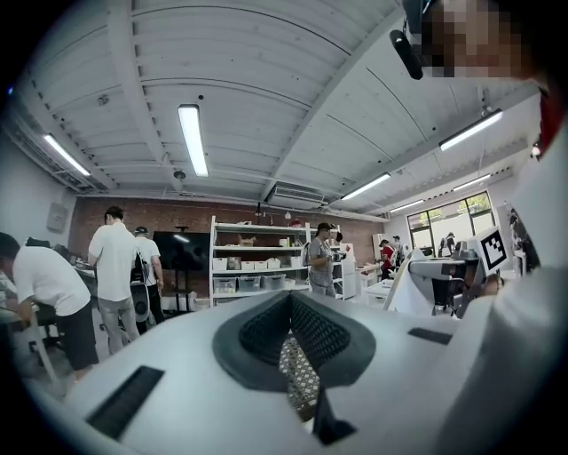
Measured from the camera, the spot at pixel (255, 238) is 2.59 metres away.
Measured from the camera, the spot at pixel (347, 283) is 3.11 metres away.
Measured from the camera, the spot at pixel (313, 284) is 1.93 metres away.
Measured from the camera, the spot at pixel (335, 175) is 2.65 metres away.
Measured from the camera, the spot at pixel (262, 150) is 1.92 metres away.
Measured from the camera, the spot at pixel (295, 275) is 3.18 metres away.
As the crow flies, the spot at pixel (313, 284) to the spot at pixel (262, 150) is 2.23 metres.
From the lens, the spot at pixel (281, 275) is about 2.45 metres away.
